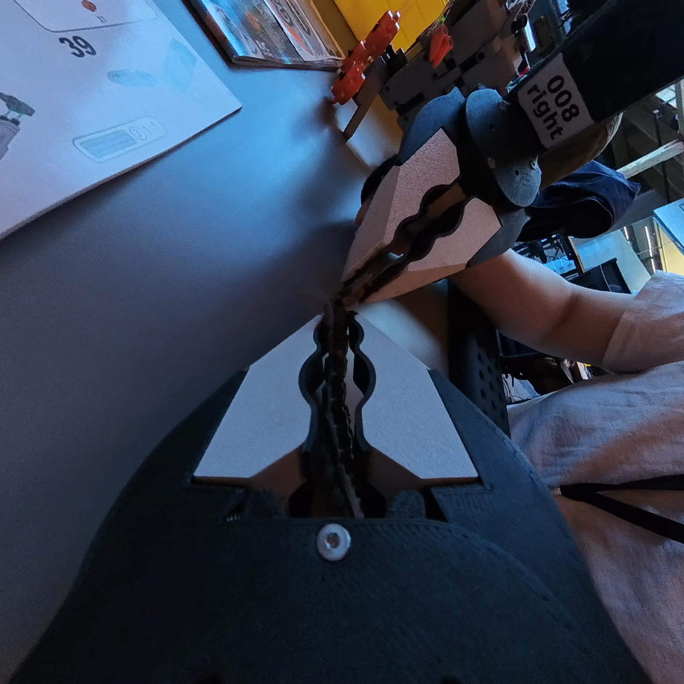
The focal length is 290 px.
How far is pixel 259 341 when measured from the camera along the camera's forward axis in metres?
0.139

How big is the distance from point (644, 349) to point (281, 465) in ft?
1.389

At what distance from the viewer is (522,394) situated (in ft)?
8.031

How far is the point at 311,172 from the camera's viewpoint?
21.6 centimetres

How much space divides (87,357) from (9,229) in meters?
0.041

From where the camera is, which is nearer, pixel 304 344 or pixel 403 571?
pixel 403 571

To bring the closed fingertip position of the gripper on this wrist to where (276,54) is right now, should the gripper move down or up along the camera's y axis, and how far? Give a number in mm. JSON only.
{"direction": "up", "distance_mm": 212}

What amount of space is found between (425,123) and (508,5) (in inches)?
6.51

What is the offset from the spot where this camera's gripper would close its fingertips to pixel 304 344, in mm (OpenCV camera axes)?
(-14, 15, -44)

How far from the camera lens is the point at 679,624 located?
0.702ft

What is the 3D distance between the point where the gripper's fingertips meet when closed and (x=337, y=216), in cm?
11.1

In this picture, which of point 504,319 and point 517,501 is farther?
point 504,319

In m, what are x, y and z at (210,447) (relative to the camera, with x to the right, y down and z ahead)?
(-0.033, 0.026, 0.071)

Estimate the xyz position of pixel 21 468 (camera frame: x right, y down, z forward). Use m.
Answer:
(-0.084, 0.033, 0.075)

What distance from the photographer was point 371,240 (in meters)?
0.135

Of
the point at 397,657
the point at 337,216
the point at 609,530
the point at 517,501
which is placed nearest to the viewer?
the point at 397,657

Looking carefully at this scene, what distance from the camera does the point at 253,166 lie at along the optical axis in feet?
0.568

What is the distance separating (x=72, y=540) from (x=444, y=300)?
33.8 cm

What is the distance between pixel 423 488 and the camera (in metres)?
0.063

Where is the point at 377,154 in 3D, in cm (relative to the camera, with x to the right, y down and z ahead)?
(4.0, -21.1, 32.4)

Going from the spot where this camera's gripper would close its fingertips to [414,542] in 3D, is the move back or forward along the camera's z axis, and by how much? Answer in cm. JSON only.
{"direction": "back", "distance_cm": 10.3}

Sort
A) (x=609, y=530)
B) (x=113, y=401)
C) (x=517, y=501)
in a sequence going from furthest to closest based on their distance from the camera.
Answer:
(x=609, y=530)
(x=113, y=401)
(x=517, y=501)

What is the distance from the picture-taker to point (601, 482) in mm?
278

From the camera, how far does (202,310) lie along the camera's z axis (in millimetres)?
123

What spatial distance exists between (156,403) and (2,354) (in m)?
0.040

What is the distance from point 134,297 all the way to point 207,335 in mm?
28

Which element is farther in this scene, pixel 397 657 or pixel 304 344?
pixel 304 344
